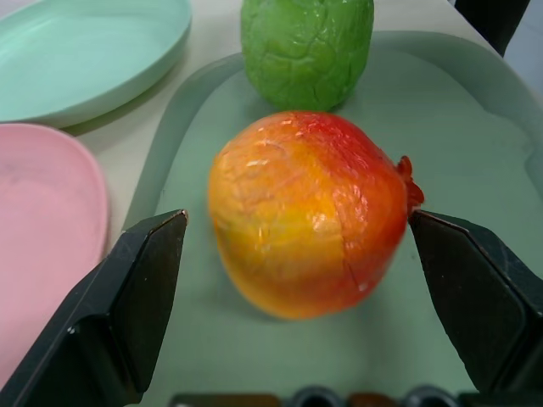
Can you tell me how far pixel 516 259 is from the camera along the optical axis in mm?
68

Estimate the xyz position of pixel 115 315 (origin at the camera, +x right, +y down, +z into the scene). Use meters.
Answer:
(-0.028, 0.020, 0.061)

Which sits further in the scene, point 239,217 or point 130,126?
point 130,126

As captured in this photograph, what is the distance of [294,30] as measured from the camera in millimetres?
138

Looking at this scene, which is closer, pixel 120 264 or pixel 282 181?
pixel 120 264

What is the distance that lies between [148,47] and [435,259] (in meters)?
0.255

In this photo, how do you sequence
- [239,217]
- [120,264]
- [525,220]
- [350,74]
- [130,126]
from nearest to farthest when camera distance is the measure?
1. [120,264]
2. [239,217]
3. [525,220]
4. [350,74]
5. [130,126]

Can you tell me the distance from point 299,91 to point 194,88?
0.288 ft

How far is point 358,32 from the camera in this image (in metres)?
0.145

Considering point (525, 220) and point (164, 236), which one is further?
point (525, 220)

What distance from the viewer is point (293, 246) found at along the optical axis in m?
0.085

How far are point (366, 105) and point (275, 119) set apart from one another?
0.291ft

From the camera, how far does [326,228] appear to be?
8.5cm

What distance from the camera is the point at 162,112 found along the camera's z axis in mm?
208

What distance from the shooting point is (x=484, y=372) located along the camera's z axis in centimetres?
7.0

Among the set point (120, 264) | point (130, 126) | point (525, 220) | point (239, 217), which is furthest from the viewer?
point (130, 126)

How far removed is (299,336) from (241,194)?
0.057 meters

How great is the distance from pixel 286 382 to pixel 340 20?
14.0 cm

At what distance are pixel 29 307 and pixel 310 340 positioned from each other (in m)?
0.118

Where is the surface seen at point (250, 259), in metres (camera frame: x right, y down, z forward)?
(-0.005, 0.015, 0.090)

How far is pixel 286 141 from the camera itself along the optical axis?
99 millimetres

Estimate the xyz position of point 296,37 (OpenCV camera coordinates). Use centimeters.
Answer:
(1.0, -6.9, 13.8)

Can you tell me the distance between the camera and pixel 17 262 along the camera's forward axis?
155mm
